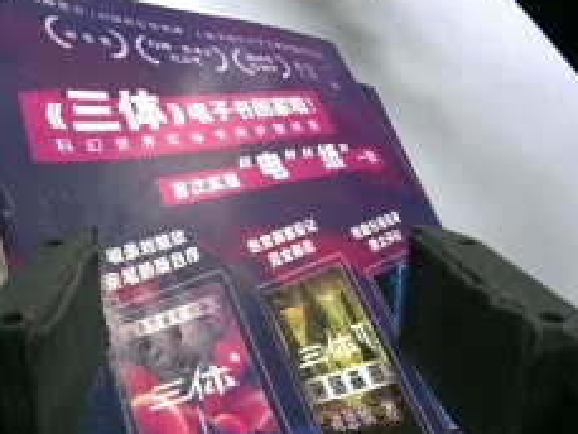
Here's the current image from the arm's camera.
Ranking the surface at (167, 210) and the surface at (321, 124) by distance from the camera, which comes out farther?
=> The surface at (321, 124)
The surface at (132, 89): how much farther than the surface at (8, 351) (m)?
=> 0.116 meters
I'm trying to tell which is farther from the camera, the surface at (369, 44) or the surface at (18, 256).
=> The surface at (369, 44)
